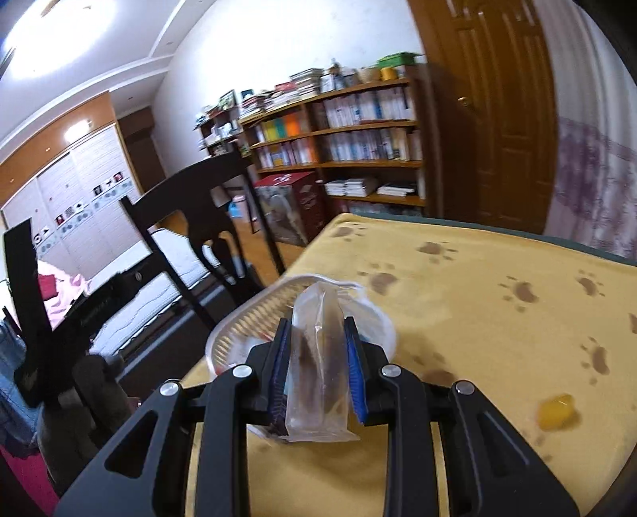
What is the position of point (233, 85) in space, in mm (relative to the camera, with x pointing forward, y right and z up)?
(2053, -909, 1919)

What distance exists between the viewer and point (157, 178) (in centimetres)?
439.1

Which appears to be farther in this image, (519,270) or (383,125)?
(383,125)

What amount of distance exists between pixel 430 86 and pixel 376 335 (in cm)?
158.0

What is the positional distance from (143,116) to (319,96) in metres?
4.85

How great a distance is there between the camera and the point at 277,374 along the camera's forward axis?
81 millimetres

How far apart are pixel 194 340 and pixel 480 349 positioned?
1271 mm

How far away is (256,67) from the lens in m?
1.74

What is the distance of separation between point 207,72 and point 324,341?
343.4 centimetres

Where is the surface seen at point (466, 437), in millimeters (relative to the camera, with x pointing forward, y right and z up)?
(44, 41, -48)

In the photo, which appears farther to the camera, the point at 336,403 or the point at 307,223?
the point at 307,223

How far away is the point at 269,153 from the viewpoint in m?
2.11

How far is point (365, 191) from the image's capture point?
1.67 metres

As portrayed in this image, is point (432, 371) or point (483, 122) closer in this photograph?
point (432, 371)

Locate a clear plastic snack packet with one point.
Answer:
(319,358)

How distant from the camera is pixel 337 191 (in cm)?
181.3

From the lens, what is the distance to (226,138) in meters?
2.39

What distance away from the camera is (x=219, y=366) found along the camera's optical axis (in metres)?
0.22
